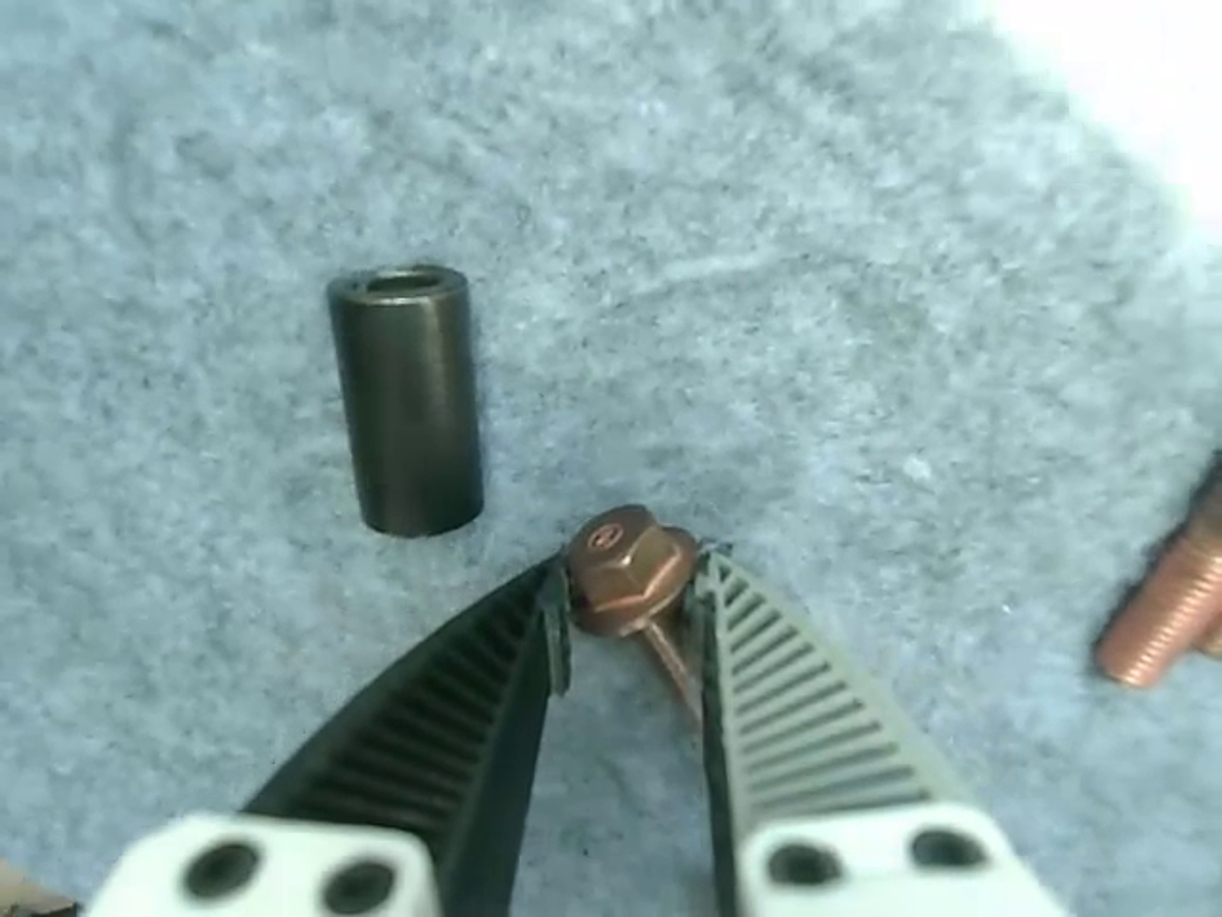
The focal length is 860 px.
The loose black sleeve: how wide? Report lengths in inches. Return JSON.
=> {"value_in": 0.7}
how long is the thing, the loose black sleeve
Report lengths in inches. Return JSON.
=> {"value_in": 1.4}
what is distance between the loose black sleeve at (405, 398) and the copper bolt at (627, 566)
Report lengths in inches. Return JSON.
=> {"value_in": 1.4}
